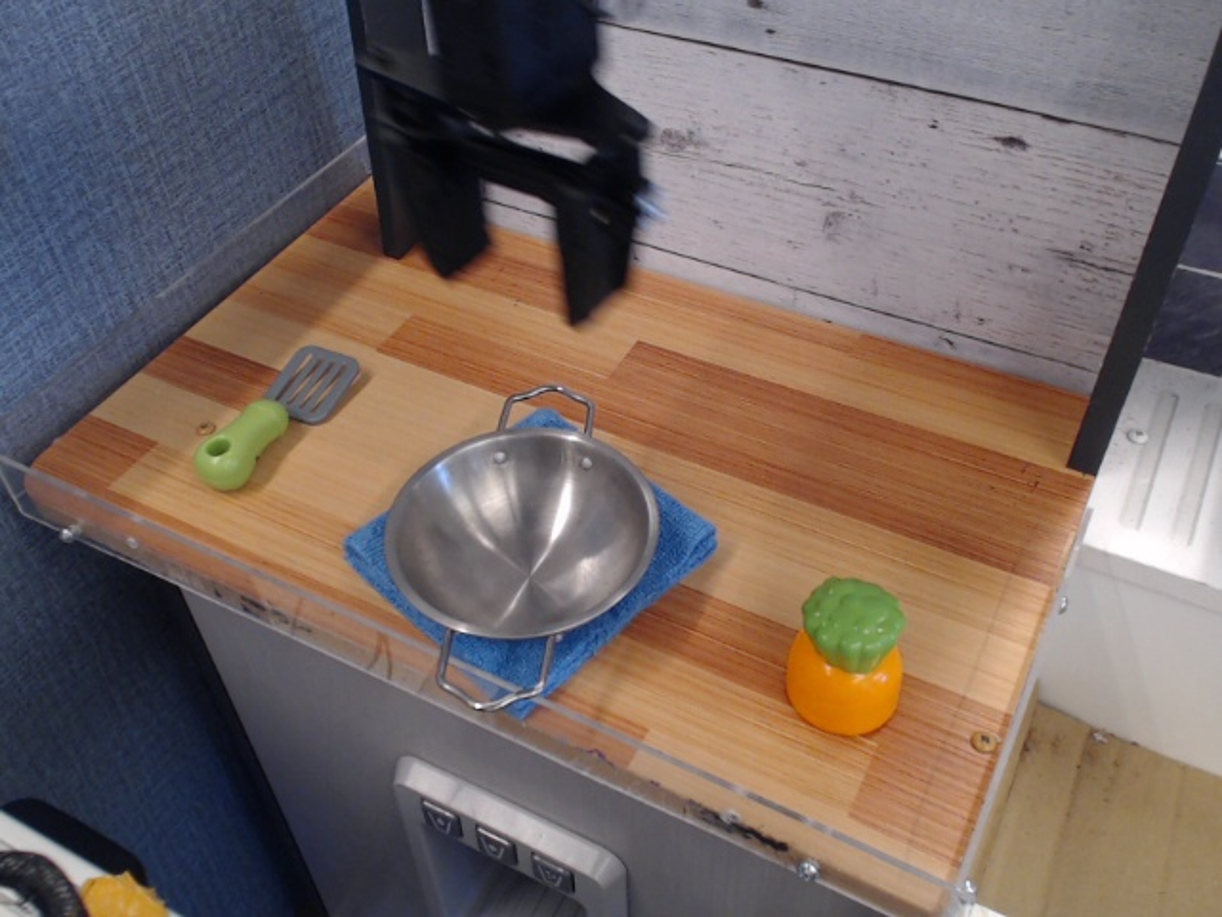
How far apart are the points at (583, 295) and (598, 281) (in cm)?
0.7
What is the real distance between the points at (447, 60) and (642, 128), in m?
0.061
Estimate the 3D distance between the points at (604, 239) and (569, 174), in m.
0.022
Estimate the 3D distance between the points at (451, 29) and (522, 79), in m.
0.024
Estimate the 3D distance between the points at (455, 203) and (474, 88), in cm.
5.7
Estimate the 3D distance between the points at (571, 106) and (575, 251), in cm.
4.2
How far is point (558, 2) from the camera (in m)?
0.332
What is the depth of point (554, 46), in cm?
33.7
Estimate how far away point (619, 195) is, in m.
0.336
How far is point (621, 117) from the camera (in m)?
0.330
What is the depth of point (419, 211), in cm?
37.8
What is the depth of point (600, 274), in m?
0.352
